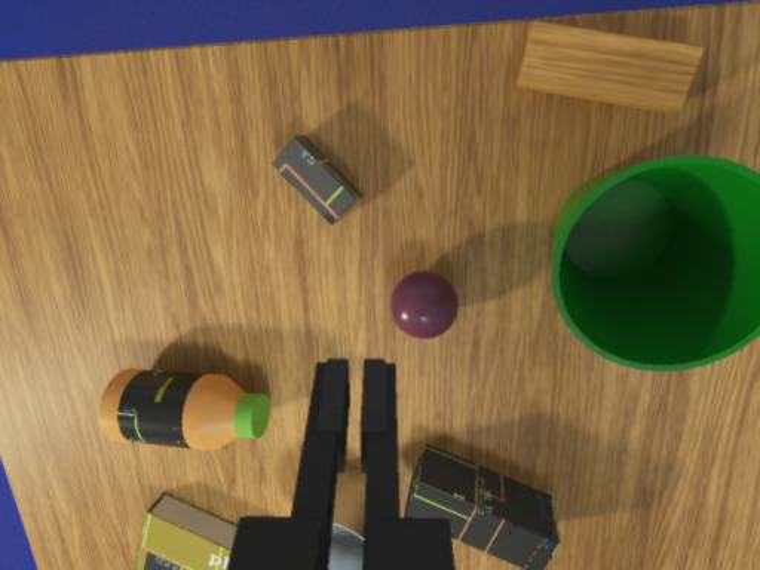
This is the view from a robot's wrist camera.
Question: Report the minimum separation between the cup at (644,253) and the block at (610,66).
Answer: 29 millimeters

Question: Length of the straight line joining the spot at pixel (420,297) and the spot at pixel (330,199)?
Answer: 79 millimeters

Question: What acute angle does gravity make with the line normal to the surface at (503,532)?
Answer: 0°

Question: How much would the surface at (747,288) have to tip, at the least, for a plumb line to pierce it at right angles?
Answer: 81°

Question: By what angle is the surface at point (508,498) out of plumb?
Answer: 0°

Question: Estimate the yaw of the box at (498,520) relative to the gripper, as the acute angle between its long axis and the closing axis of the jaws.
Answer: 18°

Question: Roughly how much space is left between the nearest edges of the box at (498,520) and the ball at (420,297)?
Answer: 93 millimeters

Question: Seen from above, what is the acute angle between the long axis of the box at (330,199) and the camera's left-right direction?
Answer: 45°

